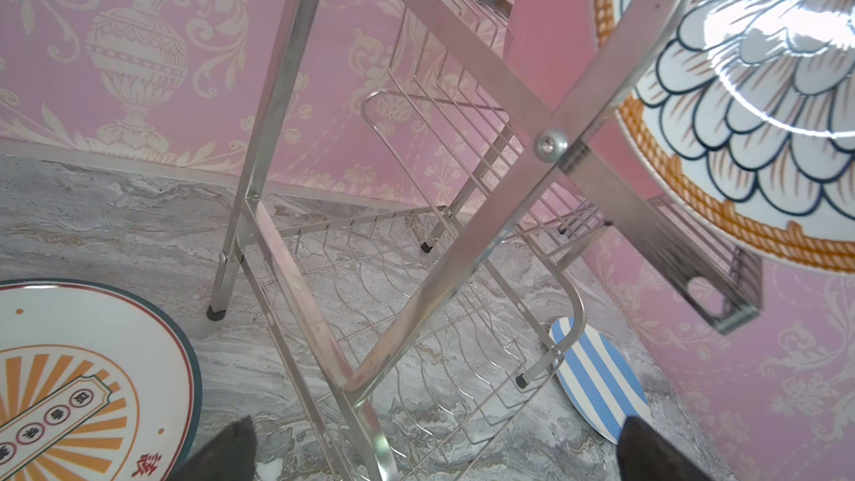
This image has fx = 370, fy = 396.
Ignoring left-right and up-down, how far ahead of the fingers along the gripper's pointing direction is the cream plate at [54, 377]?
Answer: I'd say 12.8 centimetres.
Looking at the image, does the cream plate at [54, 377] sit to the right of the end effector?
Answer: No
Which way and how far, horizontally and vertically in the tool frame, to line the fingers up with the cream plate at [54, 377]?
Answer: Shift 27.2 centimetres left and 12.2 centimetres down.
